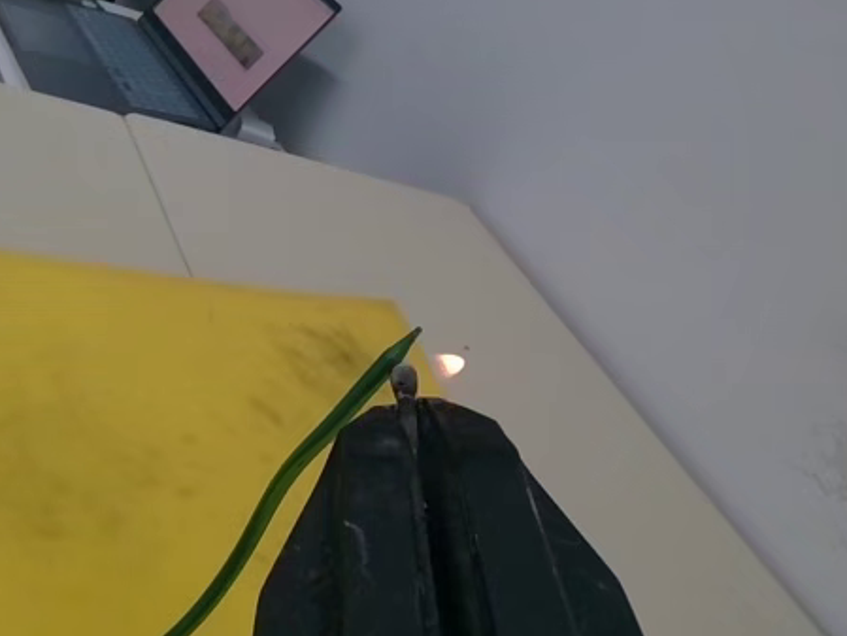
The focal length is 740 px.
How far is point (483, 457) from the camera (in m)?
0.077
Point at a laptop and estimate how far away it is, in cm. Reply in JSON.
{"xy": [242, 12], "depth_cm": 98.2}
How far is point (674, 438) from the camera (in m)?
0.625
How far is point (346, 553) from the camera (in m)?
0.066
